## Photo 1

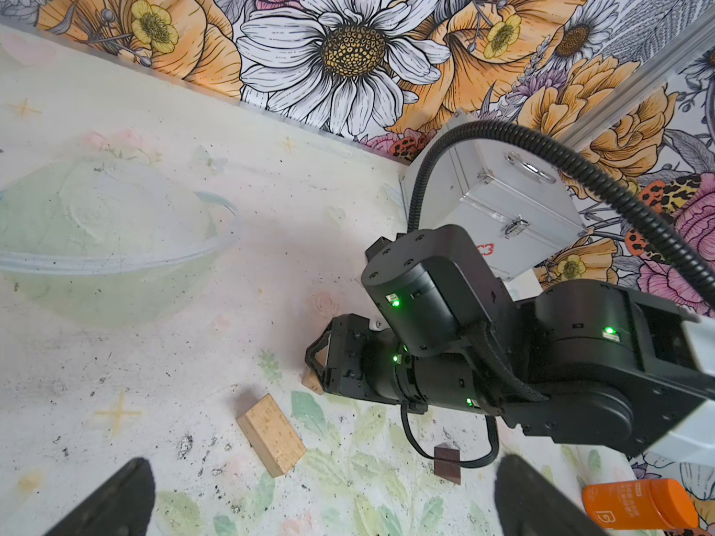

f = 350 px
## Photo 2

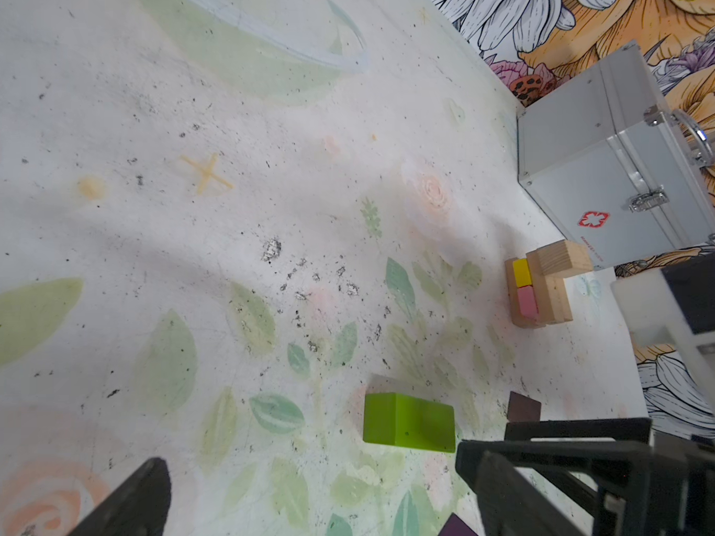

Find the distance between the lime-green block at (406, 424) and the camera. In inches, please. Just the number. 8.8
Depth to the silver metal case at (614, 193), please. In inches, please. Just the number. 19.5
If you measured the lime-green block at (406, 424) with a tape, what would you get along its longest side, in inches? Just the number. 2.6
